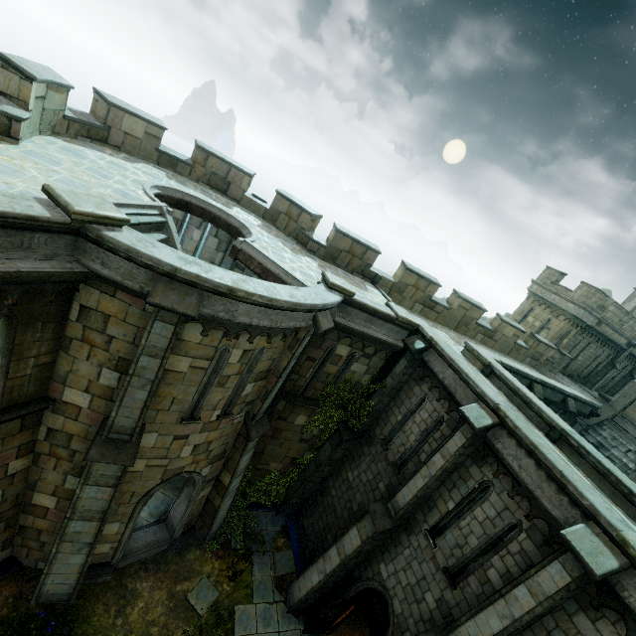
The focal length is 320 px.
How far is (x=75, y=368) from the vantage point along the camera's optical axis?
22.9ft

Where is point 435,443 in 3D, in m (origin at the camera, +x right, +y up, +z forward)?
(3.68, -3.93, 9.95)

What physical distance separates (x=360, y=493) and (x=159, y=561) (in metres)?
7.33

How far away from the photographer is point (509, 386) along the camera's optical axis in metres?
11.5

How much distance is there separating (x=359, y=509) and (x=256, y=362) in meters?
7.25

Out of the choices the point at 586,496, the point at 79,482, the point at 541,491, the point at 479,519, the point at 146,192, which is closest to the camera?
the point at 586,496

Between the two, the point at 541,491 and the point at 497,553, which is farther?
the point at 497,553

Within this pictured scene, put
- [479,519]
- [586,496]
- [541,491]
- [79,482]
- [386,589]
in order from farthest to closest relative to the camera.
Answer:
[386,589] → [479,519] → [79,482] → [541,491] → [586,496]

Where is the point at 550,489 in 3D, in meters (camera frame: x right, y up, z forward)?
(5.07, -3.74, 6.94)

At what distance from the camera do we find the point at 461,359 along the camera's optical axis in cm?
1044

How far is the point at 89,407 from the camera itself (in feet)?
24.3

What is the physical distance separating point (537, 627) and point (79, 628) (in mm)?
11399

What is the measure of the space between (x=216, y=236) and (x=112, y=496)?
35.3ft

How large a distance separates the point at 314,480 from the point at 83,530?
8123mm

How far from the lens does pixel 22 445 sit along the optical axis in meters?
7.41

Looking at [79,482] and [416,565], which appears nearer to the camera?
[79,482]

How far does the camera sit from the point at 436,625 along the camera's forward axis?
8.14 m

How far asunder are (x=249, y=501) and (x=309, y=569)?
3631 mm

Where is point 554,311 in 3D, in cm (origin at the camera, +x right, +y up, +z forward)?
(1639, 45, 2208)

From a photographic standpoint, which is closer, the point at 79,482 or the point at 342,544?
the point at 79,482

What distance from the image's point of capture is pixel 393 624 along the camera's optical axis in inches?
354

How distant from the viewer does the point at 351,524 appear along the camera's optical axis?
1161 cm

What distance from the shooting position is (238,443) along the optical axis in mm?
10492
